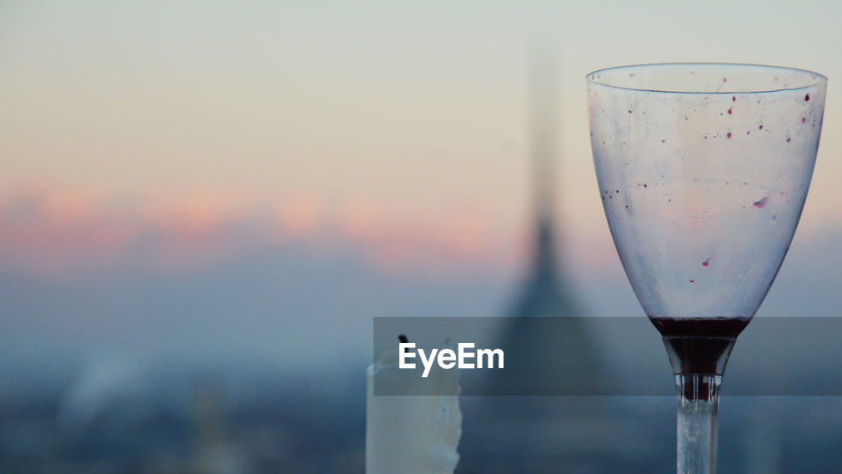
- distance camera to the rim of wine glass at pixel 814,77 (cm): 48
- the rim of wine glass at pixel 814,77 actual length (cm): 7
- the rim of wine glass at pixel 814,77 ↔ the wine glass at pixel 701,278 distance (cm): 6
